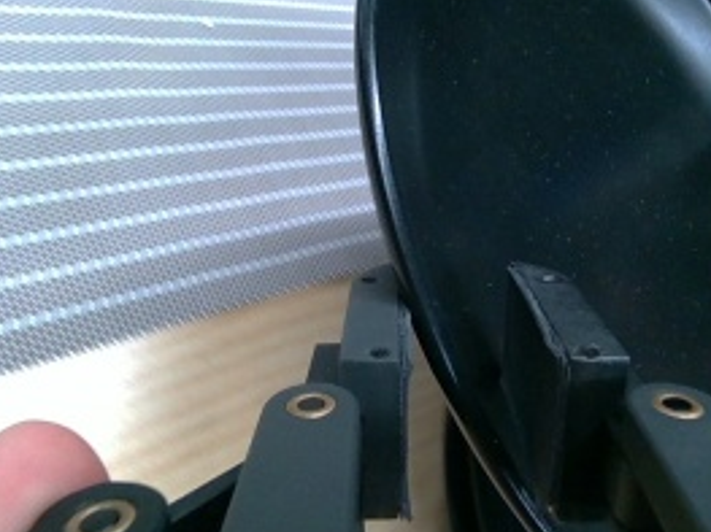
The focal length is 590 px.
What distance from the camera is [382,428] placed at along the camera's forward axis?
0.077 m

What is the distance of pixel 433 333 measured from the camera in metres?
0.091

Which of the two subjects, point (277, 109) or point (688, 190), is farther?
point (277, 109)

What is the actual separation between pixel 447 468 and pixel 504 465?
0.119 meters

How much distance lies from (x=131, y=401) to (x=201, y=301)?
39 millimetres

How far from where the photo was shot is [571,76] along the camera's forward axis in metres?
0.180

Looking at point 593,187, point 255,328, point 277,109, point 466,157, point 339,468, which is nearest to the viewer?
point 339,468

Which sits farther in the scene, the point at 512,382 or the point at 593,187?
the point at 593,187

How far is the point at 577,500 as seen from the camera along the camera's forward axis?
77mm

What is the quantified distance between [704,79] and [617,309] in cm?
10.8

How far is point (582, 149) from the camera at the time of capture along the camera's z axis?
175 millimetres

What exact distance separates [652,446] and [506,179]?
10.5 centimetres

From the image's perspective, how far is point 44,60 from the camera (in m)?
0.213

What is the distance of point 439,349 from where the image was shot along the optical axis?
9.1 centimetres

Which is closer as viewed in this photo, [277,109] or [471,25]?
[471,25]

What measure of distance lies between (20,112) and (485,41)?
149 mm

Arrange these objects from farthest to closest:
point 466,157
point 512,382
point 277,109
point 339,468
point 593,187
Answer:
point 277,109, point 593,187, point 466,157, point 512,382, point 339,468

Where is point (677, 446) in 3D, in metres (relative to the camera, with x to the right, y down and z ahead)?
(0.035, 0.020, 0.060)

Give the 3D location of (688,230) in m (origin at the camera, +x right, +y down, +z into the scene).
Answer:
(0.112, -0.012, 0.187)

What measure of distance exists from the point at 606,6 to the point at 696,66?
0.045 meters

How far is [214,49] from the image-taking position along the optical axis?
25.4 cm

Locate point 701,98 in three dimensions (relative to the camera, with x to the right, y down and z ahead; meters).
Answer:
(0.127, -0.062, 0.206)

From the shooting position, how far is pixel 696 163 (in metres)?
0.198
